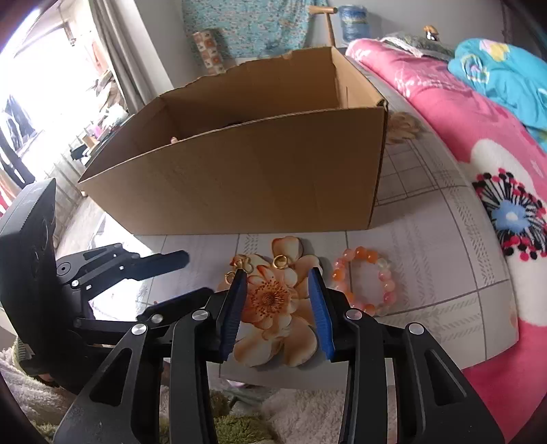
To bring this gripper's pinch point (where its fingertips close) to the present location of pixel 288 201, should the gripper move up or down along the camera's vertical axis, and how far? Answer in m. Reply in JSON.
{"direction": "up", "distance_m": 0.053}

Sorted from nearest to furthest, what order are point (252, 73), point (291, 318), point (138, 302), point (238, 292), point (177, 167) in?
point (238, 292) < point (177, 167) < point (291, 318) < point (138, 302) < point (252, 73)

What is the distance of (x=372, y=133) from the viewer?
9.2cm

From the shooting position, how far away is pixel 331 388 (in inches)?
4.25

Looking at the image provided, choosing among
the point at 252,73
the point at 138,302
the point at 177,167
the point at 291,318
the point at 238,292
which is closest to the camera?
the point at 238,292

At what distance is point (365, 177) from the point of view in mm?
119

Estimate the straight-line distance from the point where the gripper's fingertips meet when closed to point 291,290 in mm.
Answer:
33

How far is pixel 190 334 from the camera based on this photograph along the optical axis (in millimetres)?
64

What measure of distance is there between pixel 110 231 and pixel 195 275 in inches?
8.60

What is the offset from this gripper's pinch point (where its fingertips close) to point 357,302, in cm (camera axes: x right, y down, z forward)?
(5.4, 1.8, 0.5)

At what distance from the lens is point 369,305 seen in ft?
0.429

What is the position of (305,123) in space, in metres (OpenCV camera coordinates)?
(0.012, -0.049, 0.092)

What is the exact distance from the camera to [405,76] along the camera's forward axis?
29.4 centimetres

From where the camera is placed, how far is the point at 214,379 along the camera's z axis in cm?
12.6

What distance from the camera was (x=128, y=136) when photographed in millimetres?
225

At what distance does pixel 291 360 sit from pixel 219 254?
0.379ft

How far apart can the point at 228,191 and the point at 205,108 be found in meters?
0.244

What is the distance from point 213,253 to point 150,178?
0.093 m

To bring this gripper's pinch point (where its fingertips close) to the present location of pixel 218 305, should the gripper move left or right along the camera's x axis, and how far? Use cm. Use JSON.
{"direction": "left", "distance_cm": 2.8}

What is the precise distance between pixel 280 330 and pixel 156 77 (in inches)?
79.24

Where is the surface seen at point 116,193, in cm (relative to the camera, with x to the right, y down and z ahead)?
(-15.8, -3.1, 15.7)

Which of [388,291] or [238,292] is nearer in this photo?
[238,292]

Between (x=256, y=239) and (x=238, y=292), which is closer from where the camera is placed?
(x=238, y=292)

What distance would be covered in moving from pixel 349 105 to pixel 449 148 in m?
0.152

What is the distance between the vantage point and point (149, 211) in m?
0.180

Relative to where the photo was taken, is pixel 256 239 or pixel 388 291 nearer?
pixel 388 291

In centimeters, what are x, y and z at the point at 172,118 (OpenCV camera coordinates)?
(-19.3, -19.3, 30.8)
